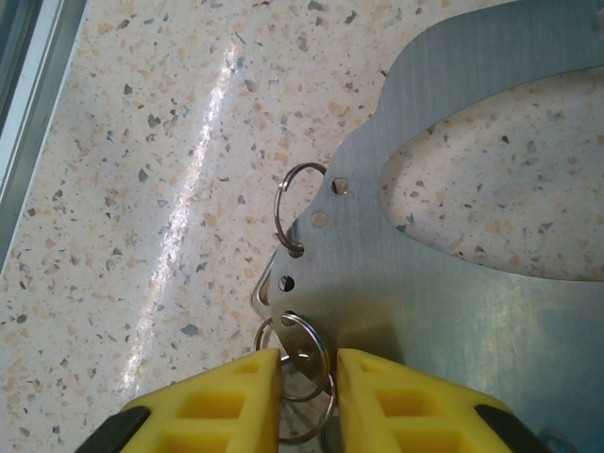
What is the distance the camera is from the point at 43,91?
0.12 m

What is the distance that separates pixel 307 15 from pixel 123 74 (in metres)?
0.06

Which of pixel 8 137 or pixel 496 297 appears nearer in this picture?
pixel 496 297

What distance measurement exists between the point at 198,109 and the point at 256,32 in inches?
1.10

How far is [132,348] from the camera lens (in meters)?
0.11

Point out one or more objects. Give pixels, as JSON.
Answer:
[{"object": "keyring", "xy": [278, 209]}]

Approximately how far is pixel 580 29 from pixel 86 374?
0.16m

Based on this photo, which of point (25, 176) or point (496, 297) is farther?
point (25, 176)

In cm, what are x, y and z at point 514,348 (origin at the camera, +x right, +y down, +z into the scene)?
(5.2, 2.9, 9.1)

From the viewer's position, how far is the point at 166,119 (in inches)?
4.28

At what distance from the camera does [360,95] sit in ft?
0.34

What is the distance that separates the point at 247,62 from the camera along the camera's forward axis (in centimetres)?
10.7

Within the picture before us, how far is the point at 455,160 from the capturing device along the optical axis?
0.10 m

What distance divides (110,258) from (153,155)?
3.3 cm

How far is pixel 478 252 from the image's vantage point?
0.326ft

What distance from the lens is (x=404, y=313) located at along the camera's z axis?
9.4 cm

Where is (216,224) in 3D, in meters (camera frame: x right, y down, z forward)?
(-0.025, -0.002, 0.107)
